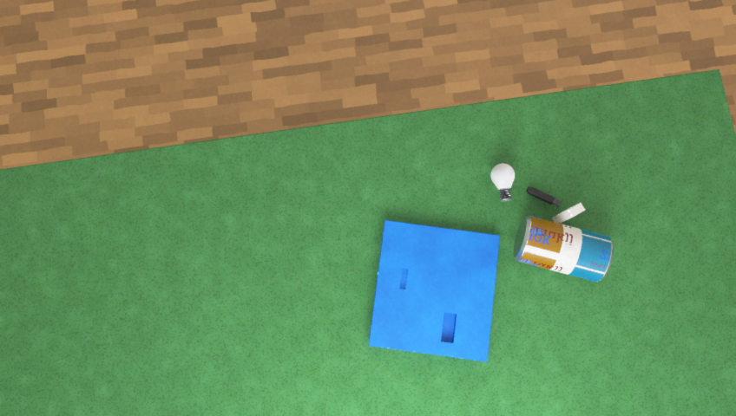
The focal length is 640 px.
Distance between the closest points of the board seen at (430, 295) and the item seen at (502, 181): 5.0 centimeters
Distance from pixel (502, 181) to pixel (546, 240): 10.8 centimeters
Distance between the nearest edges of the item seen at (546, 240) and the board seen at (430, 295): 2.2 centimeters
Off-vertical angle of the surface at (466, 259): 90 deg
